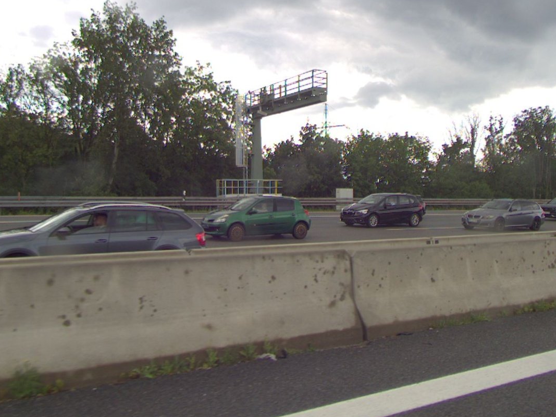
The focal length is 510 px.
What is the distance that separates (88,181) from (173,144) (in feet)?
62.7

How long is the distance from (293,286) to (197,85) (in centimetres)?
5765

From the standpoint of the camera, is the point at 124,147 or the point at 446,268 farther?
the point at 124,147

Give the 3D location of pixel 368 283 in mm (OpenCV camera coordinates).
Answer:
(931, 743, 5452)

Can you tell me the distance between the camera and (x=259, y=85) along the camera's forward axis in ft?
111

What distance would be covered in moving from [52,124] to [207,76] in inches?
752

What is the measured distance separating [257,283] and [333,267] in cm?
89

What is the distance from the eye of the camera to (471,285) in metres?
6.26

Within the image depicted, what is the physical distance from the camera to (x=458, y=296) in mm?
6065

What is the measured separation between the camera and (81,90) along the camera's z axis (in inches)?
1809

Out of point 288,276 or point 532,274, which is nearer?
point 288,276

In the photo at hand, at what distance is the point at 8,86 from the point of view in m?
46.3

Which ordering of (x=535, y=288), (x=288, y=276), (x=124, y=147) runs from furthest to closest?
1. (x=124, y=147)
2. (x=535, y=288)
3. (x=288, y=276)

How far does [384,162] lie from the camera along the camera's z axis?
3107 inches

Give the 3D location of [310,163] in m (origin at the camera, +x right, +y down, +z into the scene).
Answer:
(4.84, -6.63, 78.12)

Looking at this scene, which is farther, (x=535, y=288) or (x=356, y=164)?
(x=356, y=164)

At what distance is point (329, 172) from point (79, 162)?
3604cm

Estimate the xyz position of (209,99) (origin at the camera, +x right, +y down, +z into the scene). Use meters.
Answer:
(-8.20, -12.53, 60.48)

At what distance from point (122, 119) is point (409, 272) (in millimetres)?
47039

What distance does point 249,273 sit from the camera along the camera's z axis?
15.4ft

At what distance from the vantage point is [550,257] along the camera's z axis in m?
7.20

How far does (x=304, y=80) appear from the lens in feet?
99.8

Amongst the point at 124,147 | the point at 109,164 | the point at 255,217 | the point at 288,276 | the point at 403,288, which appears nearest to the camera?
the point at 288,276
